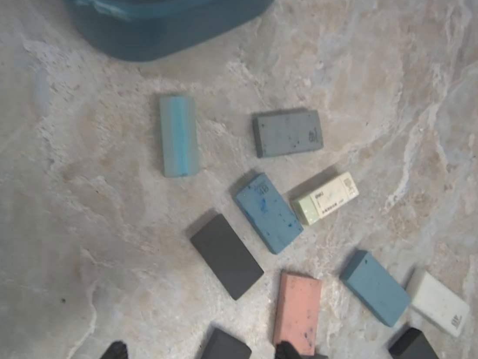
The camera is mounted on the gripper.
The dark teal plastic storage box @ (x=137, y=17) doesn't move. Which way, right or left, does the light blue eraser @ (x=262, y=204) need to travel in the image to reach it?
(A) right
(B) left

B

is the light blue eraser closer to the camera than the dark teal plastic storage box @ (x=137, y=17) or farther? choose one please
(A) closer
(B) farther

B

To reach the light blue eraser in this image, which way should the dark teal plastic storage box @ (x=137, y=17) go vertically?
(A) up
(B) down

B

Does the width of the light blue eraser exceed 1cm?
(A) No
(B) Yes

B

